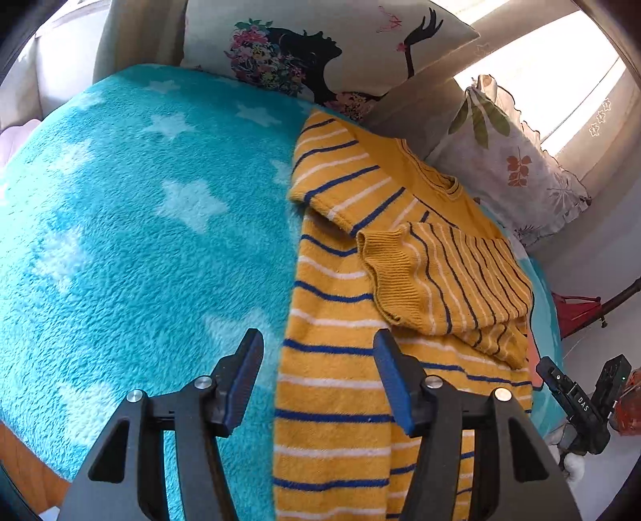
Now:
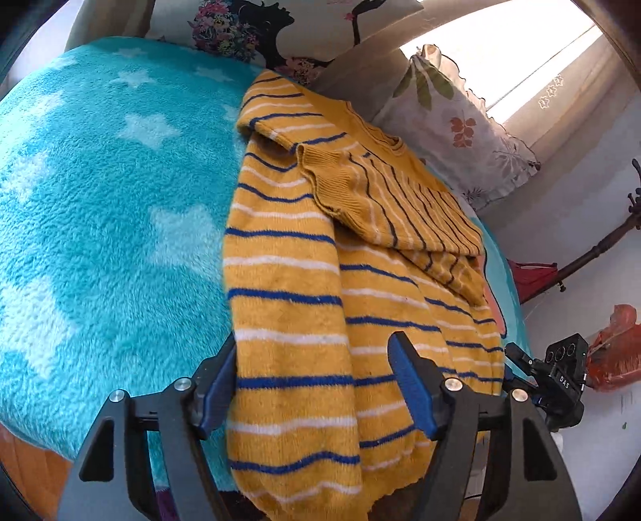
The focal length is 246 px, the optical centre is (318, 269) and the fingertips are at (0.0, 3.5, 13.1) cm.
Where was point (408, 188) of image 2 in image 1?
[465, 249]
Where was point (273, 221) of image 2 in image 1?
[331, 331]
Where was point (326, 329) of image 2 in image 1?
[372, 444]
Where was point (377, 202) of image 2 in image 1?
[436, 283]
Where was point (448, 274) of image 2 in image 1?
[495, 346]
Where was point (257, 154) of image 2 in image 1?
[313, 236]
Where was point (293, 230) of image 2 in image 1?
[350, 345]
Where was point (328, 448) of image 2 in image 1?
out of view
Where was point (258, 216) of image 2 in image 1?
[317, 324]
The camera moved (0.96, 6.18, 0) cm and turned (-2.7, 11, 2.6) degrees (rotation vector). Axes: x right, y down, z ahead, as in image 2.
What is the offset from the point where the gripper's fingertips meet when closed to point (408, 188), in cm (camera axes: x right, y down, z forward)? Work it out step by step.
Match in image 1: (465, 249)
Lens distortion: too large to triangulate
Depth by eye ≈ 30.0 cm
Right of the camera ≈ 12.0 cm
Down from the camera ≈ -10.7 cm
From the fingertips = (right, down, depth) − fingertips = (12.0, -10.7, 30.0) − (0.0, 3.5, 13.1) = (12.0, -14.2, 16.9) cm
Would the fingertips close on that exact spot? no
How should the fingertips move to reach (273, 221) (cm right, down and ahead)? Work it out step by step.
Match in image 1: (331, 331)
Lens distortion: small
Corrected for the turn = (331, 331) rotated by (2.7, -11, -2.6) degrees = (286, 320)
Shift in y = 320 − 221 = 99 px
Pixels from centre = 320 − 269 = 51 px
Depth = (focal length × move down − pixels from centre × move ahead) ÷ shift = (246 × 6.18 − 51 × 0) ÷ 99 = (1520.28 − 0) ÷ 99 = 1520.28 ÷ 99 = 15.4 cm
Right of the camera = (x − centre x) × depth ÷ focal length = (273 − 318) × 15.4 ÷ 246 = -2.8 cm
Down from the camera = (y − centre y) × depth ÷ focal length = (221 − 269) × 15.4 ÷ 246 = -3.0 cm
From the fingertips = (right, down, depth) − fingertips = (-2.8, -3.0, 15.4) − (0.0, 3.5, 13.1) = (-2.8, -6.5, 2.3) cm
Would the fingertips close on that exact spot? no
